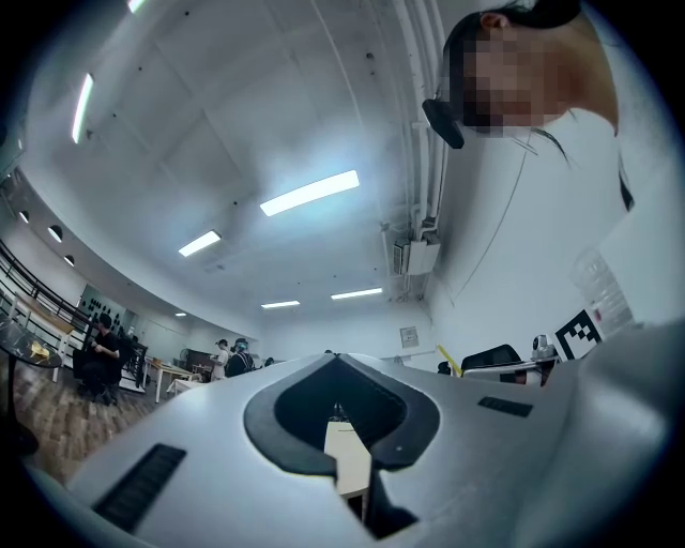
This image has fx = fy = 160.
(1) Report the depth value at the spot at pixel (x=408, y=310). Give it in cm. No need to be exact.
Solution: approx. 486 cm
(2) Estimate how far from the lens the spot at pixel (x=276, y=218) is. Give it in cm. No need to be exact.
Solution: approx. 297 cm
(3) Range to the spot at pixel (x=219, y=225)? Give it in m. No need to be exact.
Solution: approx. 2.98 m
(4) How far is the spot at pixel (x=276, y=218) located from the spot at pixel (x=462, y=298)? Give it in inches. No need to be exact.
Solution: approx. 148 in
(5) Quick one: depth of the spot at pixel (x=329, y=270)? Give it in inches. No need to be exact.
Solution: approx. 166 in
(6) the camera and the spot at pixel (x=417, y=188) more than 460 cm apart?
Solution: no
